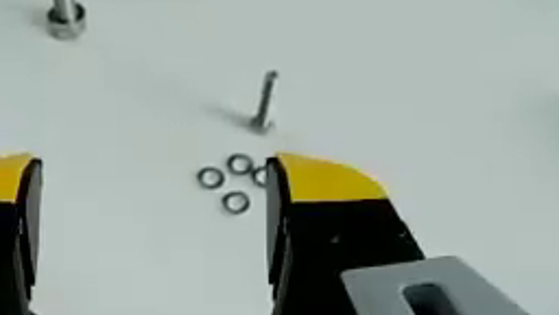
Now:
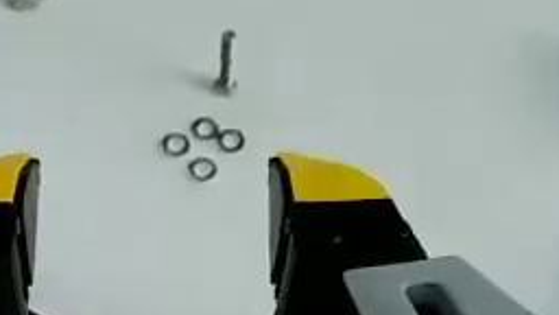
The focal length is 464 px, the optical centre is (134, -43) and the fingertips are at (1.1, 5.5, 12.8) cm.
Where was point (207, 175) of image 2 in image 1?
[240, 209]
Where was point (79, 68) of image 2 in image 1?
[117, 100]
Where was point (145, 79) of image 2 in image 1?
[179, 115]
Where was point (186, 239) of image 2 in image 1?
[215, 269]
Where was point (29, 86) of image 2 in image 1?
[66, 113]
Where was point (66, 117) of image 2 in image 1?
[101, 146]
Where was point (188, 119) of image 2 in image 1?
[224, 154]
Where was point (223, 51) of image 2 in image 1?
[265, 90]
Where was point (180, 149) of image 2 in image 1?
[214, 183]
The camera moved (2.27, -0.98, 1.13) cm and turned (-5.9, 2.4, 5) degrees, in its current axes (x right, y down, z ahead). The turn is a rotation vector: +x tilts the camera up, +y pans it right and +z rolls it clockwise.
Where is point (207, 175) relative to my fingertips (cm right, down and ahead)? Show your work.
In image 1: (240, 209)
Lens distortion: too large to triangulate
Depth ≈ 26.7 cm
Right of the camera ≈ 4.6 cm
Down from the camera ≈ 13.8 cm
From the fingertips = (right, down, depth) − fingertips = (4.6, 13.8, 26.7) − (1.1, 5.5, 12.8) = (3.5, 8.3, 13.9) cm
Between the fingers? no
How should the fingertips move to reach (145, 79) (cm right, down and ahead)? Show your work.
In image 1: (179, 115)
Lens distortion: too large to triangulate
Depth ≈ 33.3 cm
Right of the camera ≈ 0.8 cm
Down from the camera ≈ 9.0 cm
From the fingertips = (right, down, depth) − fingertips = (0.8, 9.0, 33.3) − (1.1, 5.5, 12.8) = (-0.3, 3.5, 20.5) cm
Between the fingers? no
